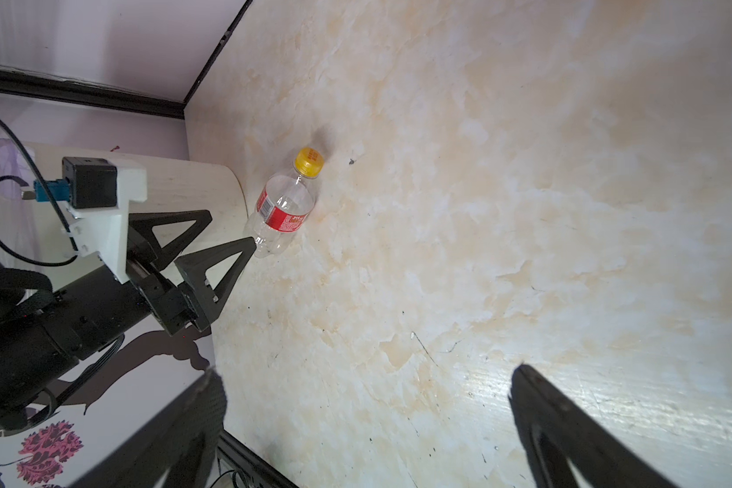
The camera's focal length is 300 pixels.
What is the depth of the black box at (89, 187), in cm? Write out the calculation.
Physical size ~ 3.4 cm
Edges: (89, 158), (89, 207)
Apparent size = 207 - 158 = 49 px
Depth = focal length * physical size / apparent size = 300 * 3.4 / 49 = 20.8 cm
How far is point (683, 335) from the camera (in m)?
0.162
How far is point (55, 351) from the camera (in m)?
0.221
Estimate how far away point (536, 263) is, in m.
0.210
